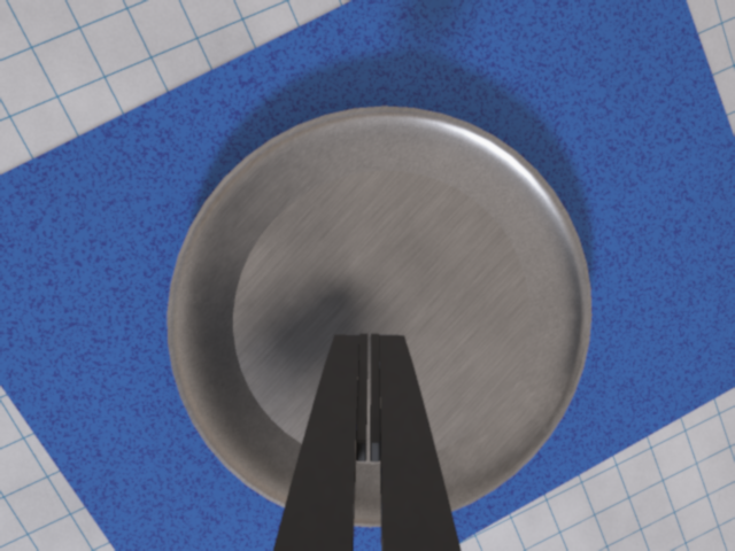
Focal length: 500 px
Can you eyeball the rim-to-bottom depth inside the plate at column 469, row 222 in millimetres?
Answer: 9mm
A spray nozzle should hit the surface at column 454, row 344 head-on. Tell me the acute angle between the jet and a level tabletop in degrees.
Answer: 90 deg
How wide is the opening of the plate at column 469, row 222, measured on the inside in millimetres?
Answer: 158mm
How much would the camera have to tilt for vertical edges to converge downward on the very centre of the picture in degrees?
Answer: 10 deg
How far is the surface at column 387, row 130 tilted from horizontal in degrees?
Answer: 23 deg
